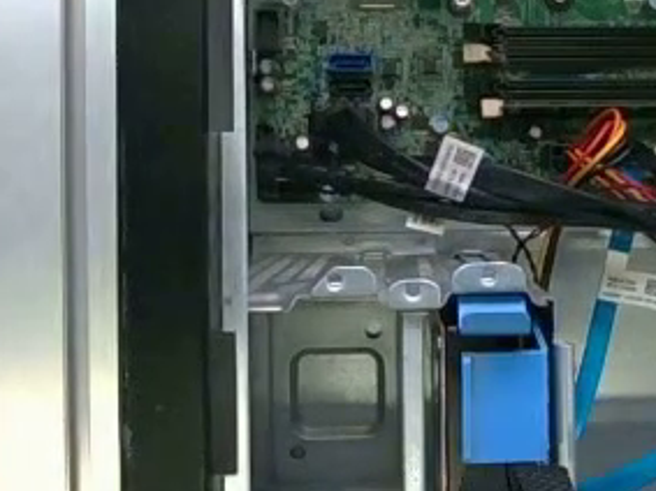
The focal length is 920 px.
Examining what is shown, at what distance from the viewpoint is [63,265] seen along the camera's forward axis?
1.273 feet

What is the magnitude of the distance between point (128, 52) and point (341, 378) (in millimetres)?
205

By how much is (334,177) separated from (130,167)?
0.113m

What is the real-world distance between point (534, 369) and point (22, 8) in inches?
10.55

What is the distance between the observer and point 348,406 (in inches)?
14.82

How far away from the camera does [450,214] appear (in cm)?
29.2

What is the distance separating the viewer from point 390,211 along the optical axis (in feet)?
1.190

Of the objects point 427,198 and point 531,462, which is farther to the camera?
point 427,198

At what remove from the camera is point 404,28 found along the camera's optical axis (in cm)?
35.1

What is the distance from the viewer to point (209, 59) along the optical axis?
204 mm

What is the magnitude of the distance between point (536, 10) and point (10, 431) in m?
0.268

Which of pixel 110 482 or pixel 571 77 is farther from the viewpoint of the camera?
pixel 110 482

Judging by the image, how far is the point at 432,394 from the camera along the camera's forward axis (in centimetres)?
22.5

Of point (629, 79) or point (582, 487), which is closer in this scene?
point (582, 487)

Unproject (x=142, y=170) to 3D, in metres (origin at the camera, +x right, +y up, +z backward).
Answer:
(-0.039, 0.016, -0.202)

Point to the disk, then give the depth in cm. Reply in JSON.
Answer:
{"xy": [501, 387], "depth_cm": 21.8}

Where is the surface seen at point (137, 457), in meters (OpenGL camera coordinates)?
(-0.040, -0.045, -0.207)

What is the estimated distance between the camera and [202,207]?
0.202m
